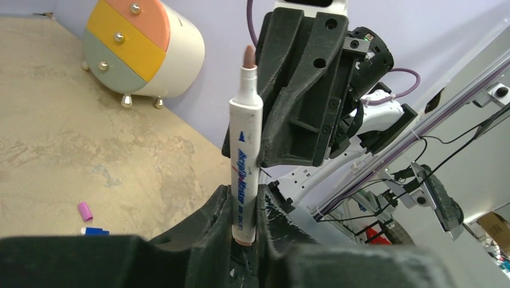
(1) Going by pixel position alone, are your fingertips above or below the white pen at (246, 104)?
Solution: In the image, the fingertips are below the white pen at (246, 104).
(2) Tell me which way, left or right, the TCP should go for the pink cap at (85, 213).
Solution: Left, that's it.
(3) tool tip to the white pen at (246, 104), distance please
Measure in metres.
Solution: About 0.06 metres straight-line.
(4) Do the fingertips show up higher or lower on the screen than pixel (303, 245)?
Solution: In the picture, the fingertips appear higher than pixel (303, 245).
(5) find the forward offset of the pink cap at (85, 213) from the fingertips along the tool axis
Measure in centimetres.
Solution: Approx. 11 centimetres.
